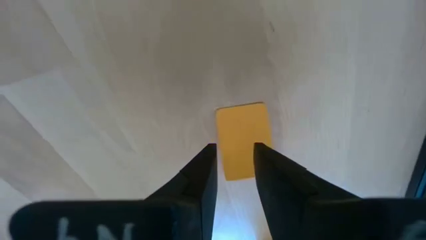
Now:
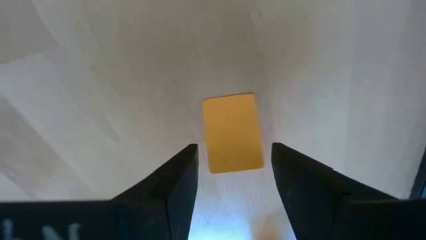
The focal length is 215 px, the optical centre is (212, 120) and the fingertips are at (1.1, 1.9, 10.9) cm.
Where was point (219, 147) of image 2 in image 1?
[235, 156]
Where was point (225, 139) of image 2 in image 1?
[239, 148]
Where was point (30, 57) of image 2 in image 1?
[47, 72]
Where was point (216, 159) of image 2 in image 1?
[230, 167]
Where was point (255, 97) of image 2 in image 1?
[265, 106]
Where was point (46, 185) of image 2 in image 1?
[50, 192]
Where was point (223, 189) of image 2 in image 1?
[234, 195]
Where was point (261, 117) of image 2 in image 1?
[270, 125]
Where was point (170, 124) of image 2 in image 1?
[183, 134]
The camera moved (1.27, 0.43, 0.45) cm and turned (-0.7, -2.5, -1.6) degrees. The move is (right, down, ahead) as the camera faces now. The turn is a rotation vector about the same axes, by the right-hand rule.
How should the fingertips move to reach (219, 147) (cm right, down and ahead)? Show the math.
In image 1: (235, 156)
Lens distortion: small
Corrected for the turn = (235, 156) rotated by (0.7, 2.5, 1.6) degrees = (243, 154)
Parallax in x = 243 - 219 = 24 px
Pixels from centre = 243 - 212 = 31 px
Depth = (focal length * move right - pixels from centre * move ahead) / parallax = (215 * 1.27 - 31 * 0.45) / 24 = (273.05 - 13.95) / 24 = 259.1 / 24 = 10.8 cm
Right of the camera = (x - centre x) * depth / focal length = (219 - 212) * 10.8 / 215 = 0.4 cm
Down from the camera = (y - centre y) * depth / focal length = (147 - 120) * 10.8 / 215 = 1.4 cm
From the fingertips = (right, down, depth) - fingertips = (0.4, 1.4, 10.8) - (1.1, 1.9, 10.9) = (-0.7, -0.5, -0.1) cm
Between the fingers? yes
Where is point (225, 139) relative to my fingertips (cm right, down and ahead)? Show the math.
In image 1: (239, 148)
Lens distortion: small
Corrected for the turn = (239, 148) rotated by (0.7, 2.5, 1.6) degrees = (248, 146)
Parallax in x = 248 - 225 = 23 px
Pixels from centre = 248 - 212 = 36 px
Depth = (focal length * move right - pixels from centre * move ahead) / parallax = (215 * 1.27 - 36 * 0.45) / 23 = (273.05 - 16.2) / 23 = 256.85 / 23 = 11.2 cm
Right of the camera = (x - centre x) * depth / focal length = (225 - 212) * 11.2 / 215 = 0.7 cm
Down from the camera = (y - centre y) * depth / focal length = (139 - 120) * 11.2 / 215 = 1.0 cm
From the fingertips = (right, down, depth) - fingertips = (0.7, 1.0, 11.2) - (1.1, 1.9, 10.9) = (-0.4, -0.9, 0.3) cm
Between the fingers? maybe
